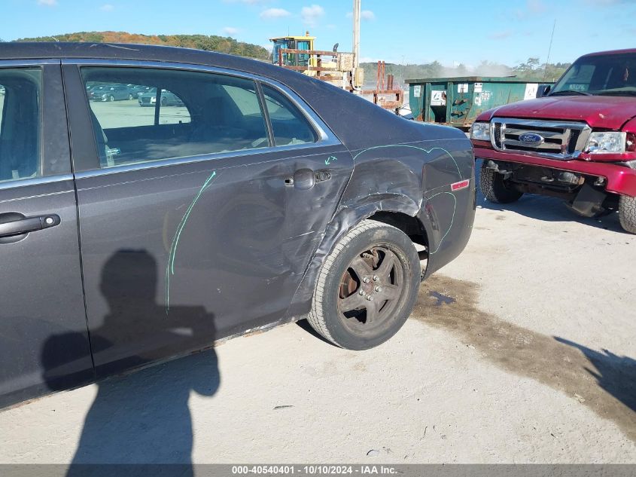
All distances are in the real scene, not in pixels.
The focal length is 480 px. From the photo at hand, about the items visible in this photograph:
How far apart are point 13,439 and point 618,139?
554 cm

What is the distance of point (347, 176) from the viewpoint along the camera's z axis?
2.76 metres

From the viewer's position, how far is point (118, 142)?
224 cm

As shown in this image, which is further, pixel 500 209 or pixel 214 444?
pixel 500 209

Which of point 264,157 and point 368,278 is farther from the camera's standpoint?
point 368,278

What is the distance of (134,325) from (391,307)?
5.52 feet

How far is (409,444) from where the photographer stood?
234 cm

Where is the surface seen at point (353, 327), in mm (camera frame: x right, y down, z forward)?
(225, 566, 3039)

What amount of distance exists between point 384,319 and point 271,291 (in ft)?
3.05

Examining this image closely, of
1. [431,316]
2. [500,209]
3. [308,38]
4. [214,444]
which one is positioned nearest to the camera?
[214,444]

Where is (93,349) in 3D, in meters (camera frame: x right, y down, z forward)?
(-0.98, 0.48, 2.08)

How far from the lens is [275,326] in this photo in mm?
2723

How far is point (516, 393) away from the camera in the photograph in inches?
107

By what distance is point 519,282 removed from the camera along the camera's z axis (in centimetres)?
416

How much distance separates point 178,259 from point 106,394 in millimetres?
1081

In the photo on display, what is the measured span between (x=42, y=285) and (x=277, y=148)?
4.27 ft

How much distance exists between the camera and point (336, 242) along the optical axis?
2.81m

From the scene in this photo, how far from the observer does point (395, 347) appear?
10.5ft

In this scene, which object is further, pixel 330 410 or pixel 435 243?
pixel 435 243

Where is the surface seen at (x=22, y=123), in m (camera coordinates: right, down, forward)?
(-1.27, -0.50, 2.05)

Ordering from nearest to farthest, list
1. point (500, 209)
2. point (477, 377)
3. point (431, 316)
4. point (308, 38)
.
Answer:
point (477, 377) → point (431, 316) → point (500, 209) → point (308, 38)

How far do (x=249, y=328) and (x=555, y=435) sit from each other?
1.66 m

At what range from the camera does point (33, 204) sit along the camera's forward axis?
1884mm
